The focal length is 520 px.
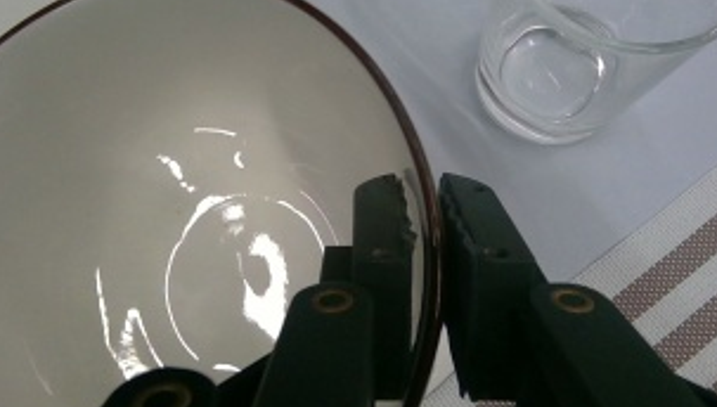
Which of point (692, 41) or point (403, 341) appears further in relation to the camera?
point (692, 41)

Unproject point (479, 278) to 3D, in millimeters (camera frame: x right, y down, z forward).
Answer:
(18, 11, 77)

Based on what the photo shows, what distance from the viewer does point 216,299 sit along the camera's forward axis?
0.178m

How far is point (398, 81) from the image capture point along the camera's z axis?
22.9cm

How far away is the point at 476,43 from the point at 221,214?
0.138 meters

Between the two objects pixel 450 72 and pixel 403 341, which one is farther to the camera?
pixel 450 72

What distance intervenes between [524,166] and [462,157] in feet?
0.085

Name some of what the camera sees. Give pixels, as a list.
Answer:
- bowl (110, 235)

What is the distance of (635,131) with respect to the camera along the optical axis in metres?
0.216

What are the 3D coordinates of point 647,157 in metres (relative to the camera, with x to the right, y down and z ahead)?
(0.122, -0.020, 0.213)

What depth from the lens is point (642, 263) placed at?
201 mm

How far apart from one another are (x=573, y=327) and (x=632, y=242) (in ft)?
0.525

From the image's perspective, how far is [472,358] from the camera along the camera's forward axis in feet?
0.259

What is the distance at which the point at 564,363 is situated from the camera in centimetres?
6.2

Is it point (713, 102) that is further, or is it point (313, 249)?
point (713, 102)

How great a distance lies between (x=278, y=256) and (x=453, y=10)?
0.473 ft

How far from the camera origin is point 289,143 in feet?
0.526

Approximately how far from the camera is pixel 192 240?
0.586 ft
